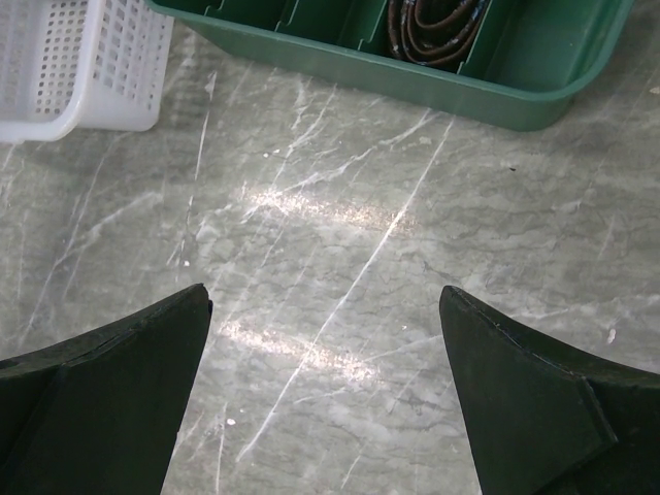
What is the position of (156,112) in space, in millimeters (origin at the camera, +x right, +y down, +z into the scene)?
(-170, -124, 376)

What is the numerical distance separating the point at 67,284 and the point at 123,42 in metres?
0.254

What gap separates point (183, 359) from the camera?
124 millimetres

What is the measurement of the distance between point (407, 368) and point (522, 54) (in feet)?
0.762

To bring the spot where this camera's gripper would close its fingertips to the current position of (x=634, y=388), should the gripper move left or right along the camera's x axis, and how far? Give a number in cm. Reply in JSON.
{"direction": "right", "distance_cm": 4.6}

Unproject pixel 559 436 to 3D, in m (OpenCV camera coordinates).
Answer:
(0.039, 0.033, 0.070)

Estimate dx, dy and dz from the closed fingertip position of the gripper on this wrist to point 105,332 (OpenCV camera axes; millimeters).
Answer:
(-51, 3, -52)

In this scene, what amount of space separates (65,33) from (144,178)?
0.198 metres

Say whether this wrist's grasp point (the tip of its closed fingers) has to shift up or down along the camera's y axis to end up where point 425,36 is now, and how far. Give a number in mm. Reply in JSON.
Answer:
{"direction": "up", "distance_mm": 139}

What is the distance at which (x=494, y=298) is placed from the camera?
0.898ft

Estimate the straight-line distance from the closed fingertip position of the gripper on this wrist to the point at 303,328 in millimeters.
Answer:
181

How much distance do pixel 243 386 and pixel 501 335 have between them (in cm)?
28.7

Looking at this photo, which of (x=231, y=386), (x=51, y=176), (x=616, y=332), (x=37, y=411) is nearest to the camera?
(x=37, y=411)

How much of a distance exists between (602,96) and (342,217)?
19.0 centimetres

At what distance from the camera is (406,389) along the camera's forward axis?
0.291m

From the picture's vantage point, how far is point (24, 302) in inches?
17.43

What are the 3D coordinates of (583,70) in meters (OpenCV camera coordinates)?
(0.147, -0.105, 0.240)

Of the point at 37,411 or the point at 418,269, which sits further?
the point at 418,269

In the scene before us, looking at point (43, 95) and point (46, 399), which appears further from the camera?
point (43, 95)

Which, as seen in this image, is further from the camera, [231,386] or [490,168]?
[231,386]

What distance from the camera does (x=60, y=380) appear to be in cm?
7.1

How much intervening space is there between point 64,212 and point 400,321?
0.372 m

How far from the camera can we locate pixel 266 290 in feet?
1.101

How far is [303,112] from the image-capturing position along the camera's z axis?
1.087ft

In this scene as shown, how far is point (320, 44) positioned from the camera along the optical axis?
23.6 cm

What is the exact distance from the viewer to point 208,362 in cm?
35.3

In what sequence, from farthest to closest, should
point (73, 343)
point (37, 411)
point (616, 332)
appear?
point (616, 332) → point (73, 343) → point (37, 411)
